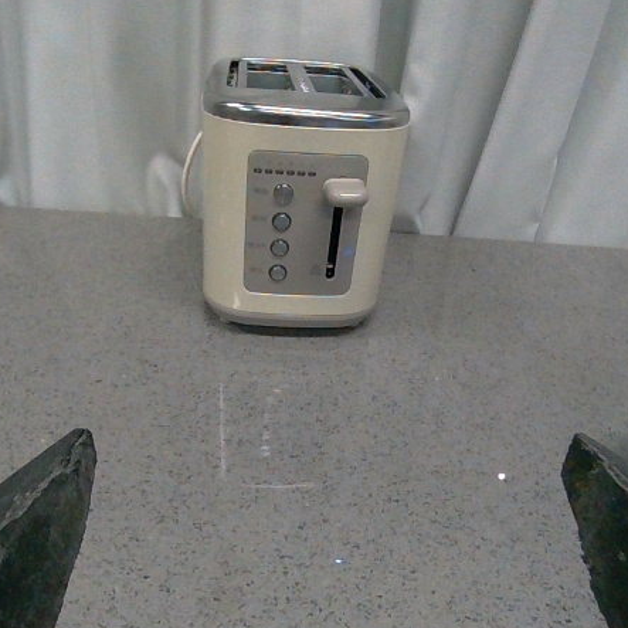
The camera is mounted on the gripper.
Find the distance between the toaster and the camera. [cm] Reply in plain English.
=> The camera is 39.1 cm from the toaster.
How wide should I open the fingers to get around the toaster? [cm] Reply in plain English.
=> Maybe 14.4 cm.
